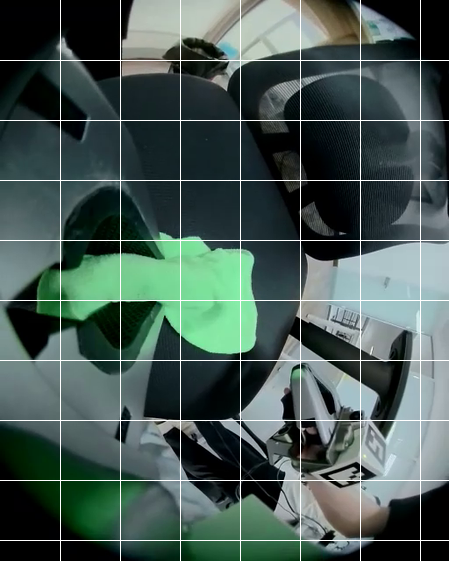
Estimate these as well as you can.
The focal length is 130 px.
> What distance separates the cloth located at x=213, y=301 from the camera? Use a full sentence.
Measured from the camera, the cloth located at x=213, y=301 is 12.4cm away.
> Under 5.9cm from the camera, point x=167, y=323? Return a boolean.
false
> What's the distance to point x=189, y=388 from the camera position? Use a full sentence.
The estimated depth of point x=189, y=388 from the camera is 13.2cm.
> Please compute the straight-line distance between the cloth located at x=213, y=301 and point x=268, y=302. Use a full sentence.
A straight line from the cloth located at x=213, y=301 to point x=268, y=302 would be 10.2cm long.
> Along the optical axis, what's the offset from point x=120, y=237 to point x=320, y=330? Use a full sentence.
Taking point x=120, y=237 as the reference, point x=320, y=330 is farther away by 13.9cm.
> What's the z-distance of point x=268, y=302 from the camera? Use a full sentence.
The distance from the camera to point x=268, y=302 comes out to 19.1cm.
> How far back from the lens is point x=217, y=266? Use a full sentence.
The range from the camera to point x=217, y=266 is 12.6cm.
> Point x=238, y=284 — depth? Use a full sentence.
Point x=238, y=284 appears at a camera distance of 14.0cm.
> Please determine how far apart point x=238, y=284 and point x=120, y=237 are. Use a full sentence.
The actual distance between point x=238, y=284 and point x=120, y=237 is close to 11.2cm.
